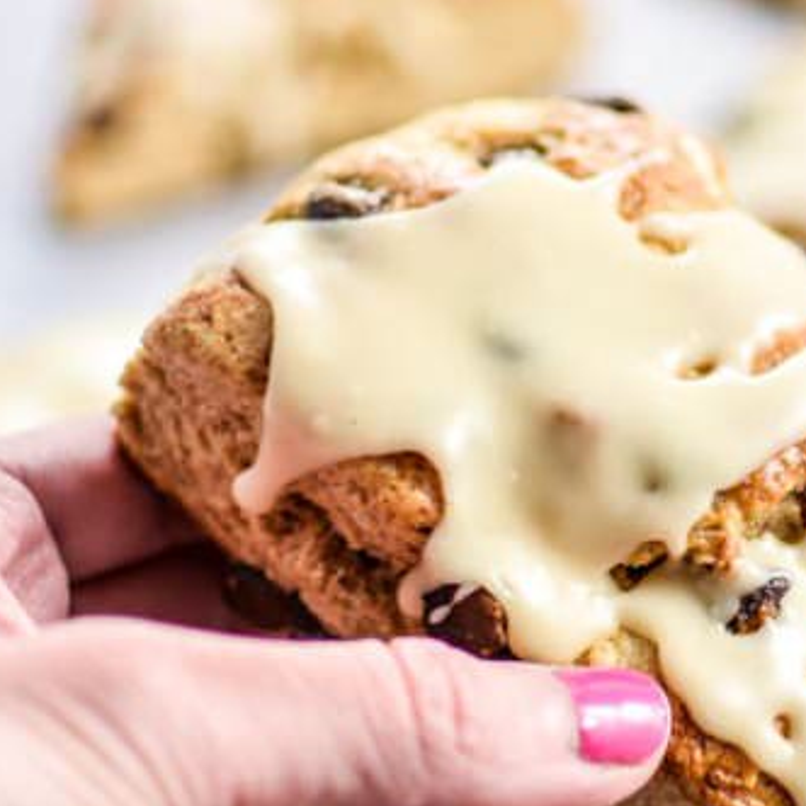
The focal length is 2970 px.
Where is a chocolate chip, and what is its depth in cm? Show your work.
Position in the image: (265, 603)
Edge pixels: (224, 576), (321, 634)
Apparent span = √((321 − 224)² + (634 − 576)²) = 113 px
Actual span ≈ 1.2 cm
Depth = focal length × actual span ÷ apparent span = 2970 × 1.2 ÷ 113 = 31.5 cm
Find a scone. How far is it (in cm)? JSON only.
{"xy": [586, 494], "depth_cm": 29.3}
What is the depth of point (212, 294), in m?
0.304
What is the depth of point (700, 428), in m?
0.296
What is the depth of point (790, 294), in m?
0.308
